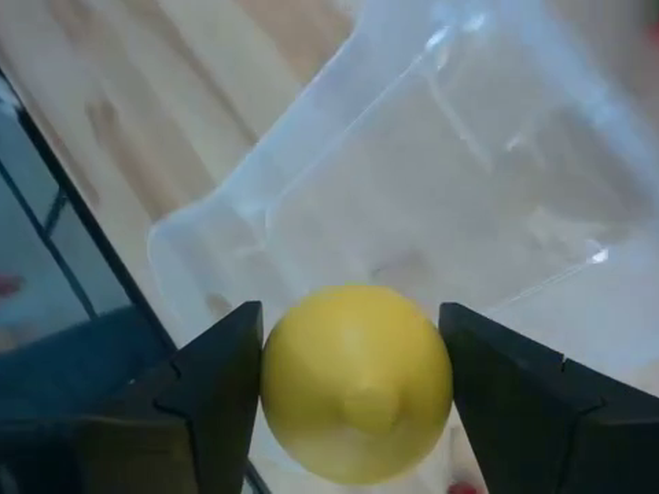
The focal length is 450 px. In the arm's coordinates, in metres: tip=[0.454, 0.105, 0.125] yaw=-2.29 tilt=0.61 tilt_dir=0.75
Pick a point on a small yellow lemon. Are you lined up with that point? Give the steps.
Small yellow lemon: pixel (357, 382)
Going straight down, the gripper lands at: (365, 321)
Offset right in the picture ≈ 0.013 m
Offset up in the picture ≈ 0.001 m
Picture right, in the arm's axes = (cos(yaw), sin(yaw)) = (cos(-2.29), sin(-2.29)) = (-0.659, -0.752)
Picture up, in the arm's axes = (-sin(yaw), cos(yaw)) = (0.752, -0.659)
Move = offset right × picture right + offset up × picture up = 0.013 × (-0.659, -0.752) + 0.001 × (0.752, -0.659) = (-0.008, -0.010) m
Goal = tip + move = (0.454, 0.105) + (-0.008, -0.010) = (0.446, 0.095) m
Length of the move = √((-0.008)² + (-0.010)²) = 0.013 m
Lined up (within 0.02 m)? 0.013 < 0.02, so yes
